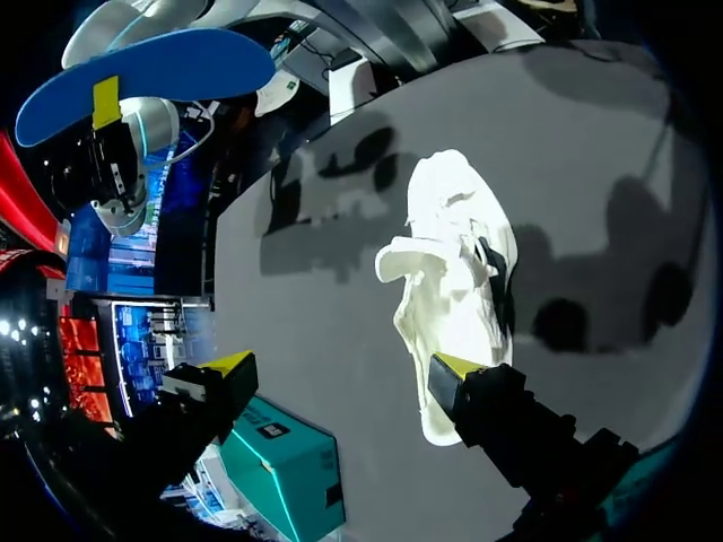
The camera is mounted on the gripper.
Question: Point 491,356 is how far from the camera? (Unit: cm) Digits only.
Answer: 15.4

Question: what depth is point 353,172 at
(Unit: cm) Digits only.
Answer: 37.9

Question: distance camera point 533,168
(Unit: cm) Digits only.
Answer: 19.9

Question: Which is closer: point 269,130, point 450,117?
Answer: point 450,117

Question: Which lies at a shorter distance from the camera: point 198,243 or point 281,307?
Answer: point 281,307

